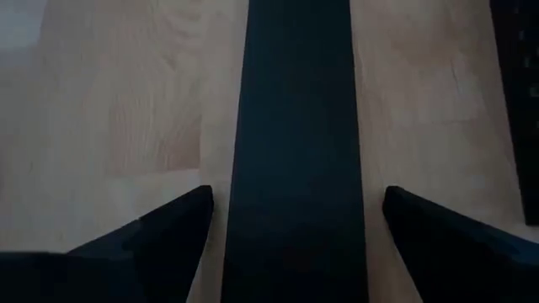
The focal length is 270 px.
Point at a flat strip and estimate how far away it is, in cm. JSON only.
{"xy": [295, 126], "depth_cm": 10.6}
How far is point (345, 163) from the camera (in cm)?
10.2
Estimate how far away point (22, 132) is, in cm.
10.8
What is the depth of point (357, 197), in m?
0.099
